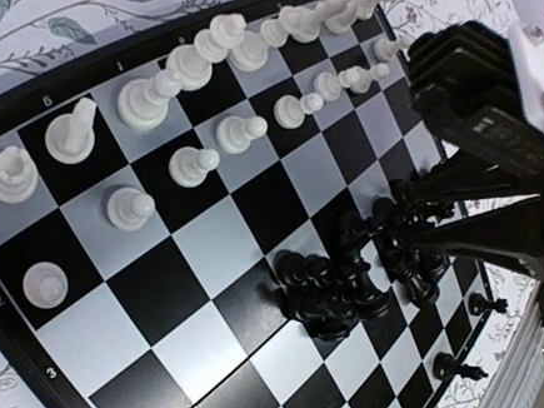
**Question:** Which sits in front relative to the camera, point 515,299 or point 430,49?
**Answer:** Point 430,49

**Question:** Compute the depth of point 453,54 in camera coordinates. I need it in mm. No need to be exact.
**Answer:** Approximately 98 mm

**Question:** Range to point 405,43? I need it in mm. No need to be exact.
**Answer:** Approximately 234 mm

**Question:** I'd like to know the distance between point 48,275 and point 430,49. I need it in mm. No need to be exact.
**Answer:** Approximately 138 mm

